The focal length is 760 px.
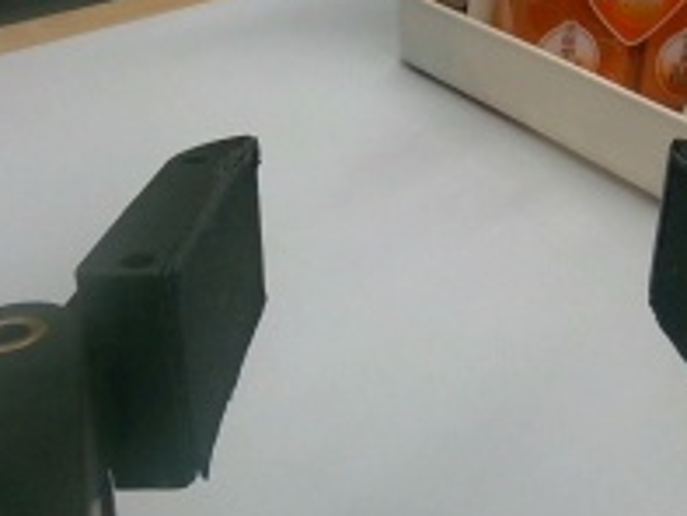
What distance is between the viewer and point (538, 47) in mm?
379

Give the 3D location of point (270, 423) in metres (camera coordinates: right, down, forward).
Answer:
(-0.023, 0.054, 0.256)

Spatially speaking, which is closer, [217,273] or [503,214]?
[217,273]

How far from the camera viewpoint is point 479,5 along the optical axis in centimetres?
39.2

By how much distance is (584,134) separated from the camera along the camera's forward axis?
0.365 m

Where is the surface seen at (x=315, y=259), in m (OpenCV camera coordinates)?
(-0.011, 0.000, 0.317)

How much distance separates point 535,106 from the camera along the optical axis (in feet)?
1.249

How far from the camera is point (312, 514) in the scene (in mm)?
231

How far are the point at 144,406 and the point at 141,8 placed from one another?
0.479 m

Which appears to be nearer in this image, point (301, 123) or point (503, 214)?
point (503, 214)

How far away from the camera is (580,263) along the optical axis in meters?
0.322

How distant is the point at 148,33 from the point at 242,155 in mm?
398

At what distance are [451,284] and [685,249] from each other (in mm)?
210

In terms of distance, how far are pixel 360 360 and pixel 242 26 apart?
28.4 cm

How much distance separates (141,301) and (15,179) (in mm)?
303

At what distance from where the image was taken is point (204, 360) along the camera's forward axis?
0.281 feet

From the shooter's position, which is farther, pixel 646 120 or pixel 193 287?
pixel 646 120

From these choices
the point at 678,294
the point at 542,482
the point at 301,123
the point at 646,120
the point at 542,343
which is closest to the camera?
the point at 678,294

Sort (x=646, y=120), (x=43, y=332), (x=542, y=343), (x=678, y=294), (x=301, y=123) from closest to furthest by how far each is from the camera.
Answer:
(x=43, y=332)
(x=678, y=294)
(x=542, y=343)
(x=646, y=120)
(x=301, y=123)

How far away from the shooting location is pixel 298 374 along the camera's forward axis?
0.272m

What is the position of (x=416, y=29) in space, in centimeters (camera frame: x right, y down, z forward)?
(4.2, -12.9, 42.0)

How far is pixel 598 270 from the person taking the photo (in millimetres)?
319

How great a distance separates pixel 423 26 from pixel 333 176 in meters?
0.114
